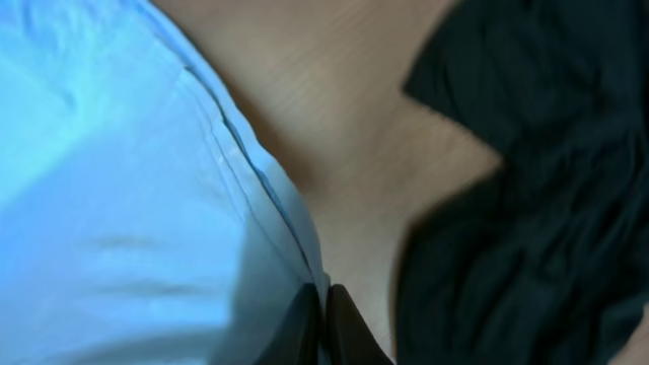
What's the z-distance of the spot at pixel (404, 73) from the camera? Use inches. 13.3
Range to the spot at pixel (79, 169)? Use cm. 28.4
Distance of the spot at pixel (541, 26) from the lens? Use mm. 331
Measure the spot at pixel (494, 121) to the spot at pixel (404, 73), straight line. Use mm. 107
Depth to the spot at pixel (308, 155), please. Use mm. 347
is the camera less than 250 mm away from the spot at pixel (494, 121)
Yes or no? No.
